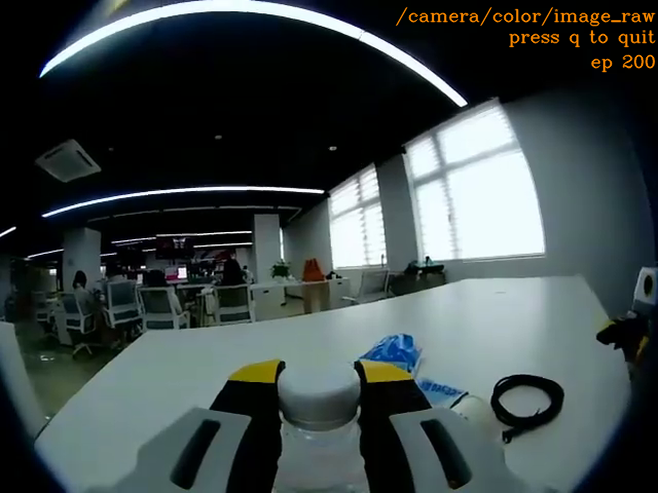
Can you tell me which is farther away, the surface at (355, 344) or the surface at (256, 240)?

The surface at (256, 240) is further.

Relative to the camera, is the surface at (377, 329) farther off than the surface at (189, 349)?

yep

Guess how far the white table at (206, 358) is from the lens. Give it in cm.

48 cm, roughly.

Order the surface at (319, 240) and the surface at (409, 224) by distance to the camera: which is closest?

The surface at (409, 224) is closest.

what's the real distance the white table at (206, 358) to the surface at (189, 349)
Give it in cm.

About 11 cm.

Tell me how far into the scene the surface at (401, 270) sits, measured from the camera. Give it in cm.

339 cm, roughly.

